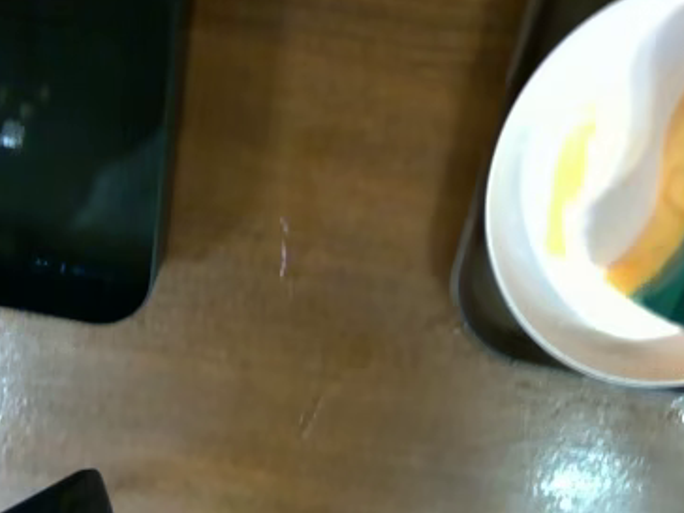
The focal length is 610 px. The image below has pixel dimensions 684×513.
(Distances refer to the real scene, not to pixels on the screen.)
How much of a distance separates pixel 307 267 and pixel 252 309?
35mm

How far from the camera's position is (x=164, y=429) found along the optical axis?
1.100ft

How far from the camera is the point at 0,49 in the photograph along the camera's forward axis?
0.282 meters

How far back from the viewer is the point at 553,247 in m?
0.289

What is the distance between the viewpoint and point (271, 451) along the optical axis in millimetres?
336

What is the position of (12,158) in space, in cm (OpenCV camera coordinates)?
(-14.7, -4.4, 29.6)

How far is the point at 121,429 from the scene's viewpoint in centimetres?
33.7

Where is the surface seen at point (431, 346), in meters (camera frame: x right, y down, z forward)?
(0.047, 0.047, 0.312)

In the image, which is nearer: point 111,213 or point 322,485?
point 111,213

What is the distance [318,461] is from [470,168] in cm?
17.9

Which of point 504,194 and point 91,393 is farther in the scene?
point 91,393

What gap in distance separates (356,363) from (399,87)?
0.455 ft

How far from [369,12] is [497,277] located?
0.425ft

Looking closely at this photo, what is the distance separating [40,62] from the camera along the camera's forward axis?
11.11 inches

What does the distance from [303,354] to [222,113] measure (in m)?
0.123

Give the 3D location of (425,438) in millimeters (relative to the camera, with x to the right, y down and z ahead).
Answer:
(46, 100, 328)

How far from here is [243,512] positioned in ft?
1.145

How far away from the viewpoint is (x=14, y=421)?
1.111ft

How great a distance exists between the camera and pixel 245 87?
0.281 m

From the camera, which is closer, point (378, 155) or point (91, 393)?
point (378, 155)

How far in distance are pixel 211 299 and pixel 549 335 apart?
0.168 meters
